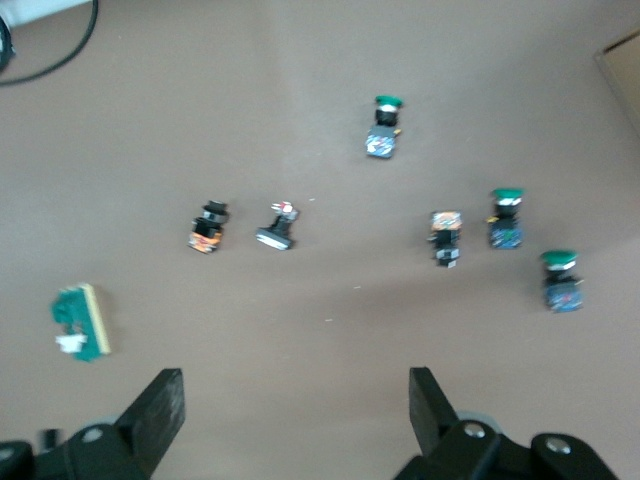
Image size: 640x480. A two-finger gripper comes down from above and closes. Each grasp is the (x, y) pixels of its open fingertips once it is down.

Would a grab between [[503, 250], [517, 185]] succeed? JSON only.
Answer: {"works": true}

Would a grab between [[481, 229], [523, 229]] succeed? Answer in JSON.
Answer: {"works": true}

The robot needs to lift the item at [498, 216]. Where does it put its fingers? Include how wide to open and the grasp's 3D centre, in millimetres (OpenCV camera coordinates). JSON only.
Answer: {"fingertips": [[481, 217], [522, 216]], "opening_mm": 53, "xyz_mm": [243, -33, 523]}

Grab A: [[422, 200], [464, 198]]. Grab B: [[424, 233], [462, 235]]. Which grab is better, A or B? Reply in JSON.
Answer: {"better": "B", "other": "misses"}

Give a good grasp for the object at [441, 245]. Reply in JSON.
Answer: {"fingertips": [[422, 238], [463, 238]]}

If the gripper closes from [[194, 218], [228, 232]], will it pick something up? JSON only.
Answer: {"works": true}

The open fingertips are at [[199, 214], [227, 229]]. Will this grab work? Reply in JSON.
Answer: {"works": true}

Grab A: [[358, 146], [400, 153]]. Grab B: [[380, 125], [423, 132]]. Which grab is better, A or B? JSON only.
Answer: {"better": "A", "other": "finger_hits_object"}

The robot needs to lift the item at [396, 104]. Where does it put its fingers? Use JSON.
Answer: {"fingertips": [[364, 124], [407, 132]]}

